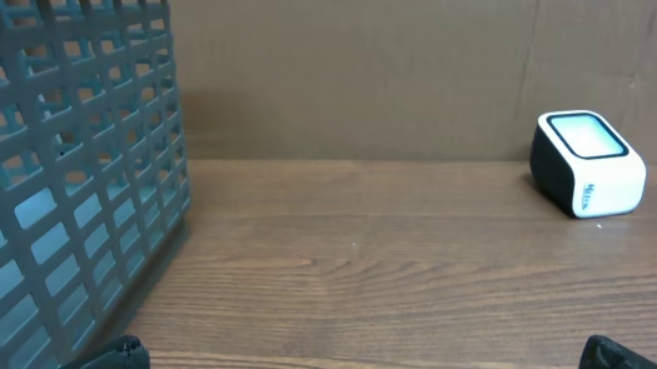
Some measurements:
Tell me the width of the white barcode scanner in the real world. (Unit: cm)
10.4
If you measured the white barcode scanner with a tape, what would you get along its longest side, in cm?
14.9
